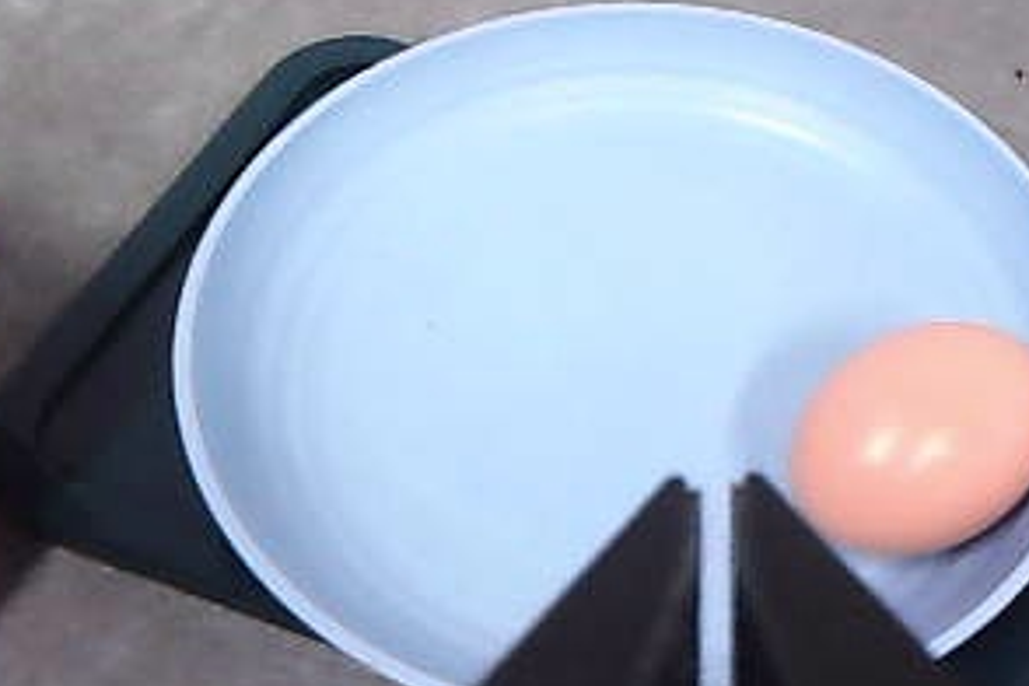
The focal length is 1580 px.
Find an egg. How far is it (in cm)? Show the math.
Pixel: (925, 432)
Edge pixels: (862, 347), (986, 533)
Span in pixels = sqrt((986 - 862)^2 + (533 - 347)^2) = 224 px
Physical span: about 4.4 cm
Distance = focal length * physical span / span in pixels = 1580 * 4.4 / 224 = 31.0 cm
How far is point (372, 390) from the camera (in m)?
0.351
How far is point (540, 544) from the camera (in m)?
0.329
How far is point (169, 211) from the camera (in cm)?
39.2
